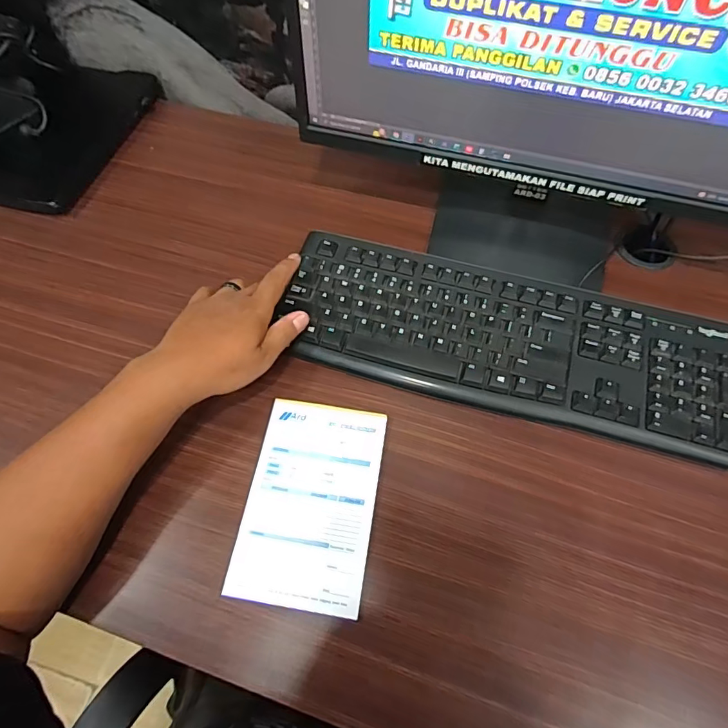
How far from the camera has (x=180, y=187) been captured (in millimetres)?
552

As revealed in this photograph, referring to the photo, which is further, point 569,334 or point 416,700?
point 569,334

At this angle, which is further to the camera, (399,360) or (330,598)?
(399,360)

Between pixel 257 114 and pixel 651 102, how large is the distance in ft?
1.630

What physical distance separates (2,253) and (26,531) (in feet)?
1.191

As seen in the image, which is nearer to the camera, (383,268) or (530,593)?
(530,593)

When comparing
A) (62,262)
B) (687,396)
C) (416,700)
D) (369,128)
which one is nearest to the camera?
(416,700)

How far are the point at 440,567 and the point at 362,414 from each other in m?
0.144

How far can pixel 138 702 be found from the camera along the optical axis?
46.3 cm

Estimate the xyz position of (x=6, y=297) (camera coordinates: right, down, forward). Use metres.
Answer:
(-0.382, -0.070, 0.479)

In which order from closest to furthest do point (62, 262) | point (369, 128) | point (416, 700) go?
1. point (416, 700)
2. point (369, 128)
3. point (62, 262)

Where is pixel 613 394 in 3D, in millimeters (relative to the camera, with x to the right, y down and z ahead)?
(224, 28, 405)

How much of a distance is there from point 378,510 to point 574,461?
0.591 ft

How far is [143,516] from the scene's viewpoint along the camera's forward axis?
378 mm

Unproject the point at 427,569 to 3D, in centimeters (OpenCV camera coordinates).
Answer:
(5.1, 16.5, 35.4)

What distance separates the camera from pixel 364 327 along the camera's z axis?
0.442m

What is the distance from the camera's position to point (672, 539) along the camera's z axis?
1.208 ft

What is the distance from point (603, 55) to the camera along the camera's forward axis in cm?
35.1

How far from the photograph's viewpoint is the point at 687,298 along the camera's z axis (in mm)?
479

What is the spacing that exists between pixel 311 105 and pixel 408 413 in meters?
0.317

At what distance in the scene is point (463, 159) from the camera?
45.1 centimetres

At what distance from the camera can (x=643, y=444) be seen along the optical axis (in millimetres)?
393

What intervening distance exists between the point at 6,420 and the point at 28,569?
190 millimetres
